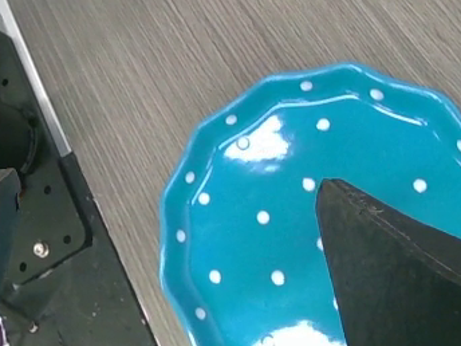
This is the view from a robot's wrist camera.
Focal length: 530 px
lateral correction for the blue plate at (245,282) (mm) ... right by 45
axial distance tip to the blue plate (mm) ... 47
